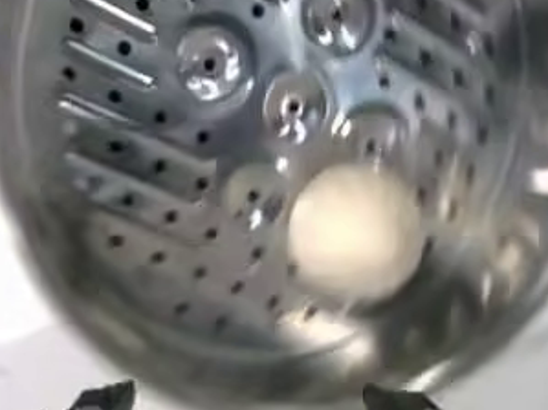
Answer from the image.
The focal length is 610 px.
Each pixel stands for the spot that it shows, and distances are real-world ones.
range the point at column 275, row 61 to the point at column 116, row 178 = 10.2 centimetres
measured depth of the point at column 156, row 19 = 29.9 centimetres
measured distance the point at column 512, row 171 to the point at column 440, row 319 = 9.9 centimetres
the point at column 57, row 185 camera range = 30.0 centimetres
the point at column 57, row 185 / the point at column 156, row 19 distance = 9.5 centimetres
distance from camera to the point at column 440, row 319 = 33.4 centimetres
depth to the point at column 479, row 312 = 32.2 centimetres
